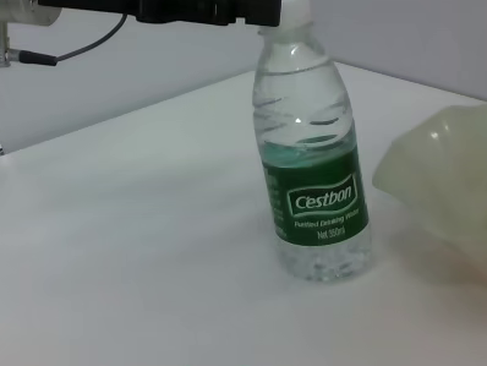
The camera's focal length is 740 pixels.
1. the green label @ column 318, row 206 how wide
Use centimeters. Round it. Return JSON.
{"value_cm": 6}
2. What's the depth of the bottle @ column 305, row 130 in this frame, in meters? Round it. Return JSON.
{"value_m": 0.43}
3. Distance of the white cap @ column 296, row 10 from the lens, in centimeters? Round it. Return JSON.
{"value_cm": 42}
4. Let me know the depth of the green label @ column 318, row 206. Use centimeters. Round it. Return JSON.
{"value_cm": 44}
